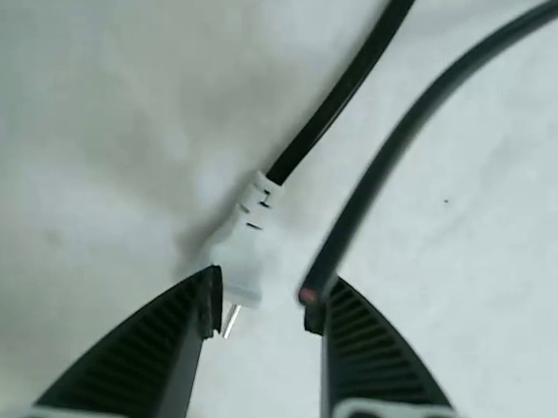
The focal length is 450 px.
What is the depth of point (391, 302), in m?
0.148
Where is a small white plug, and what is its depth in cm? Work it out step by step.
Pixel: (233, 248)
Edge pixels: (202, 247), (262, 258)
Span in pixels = √((262 - 202)² + (258 - 247)²) = 61 px
Real span ≈ 1.9 cm
Distance = focal length × real span / span in pixels = 450 × 1.9 / 61 = 14.0 cm
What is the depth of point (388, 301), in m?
0.147
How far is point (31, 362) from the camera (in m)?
0.173
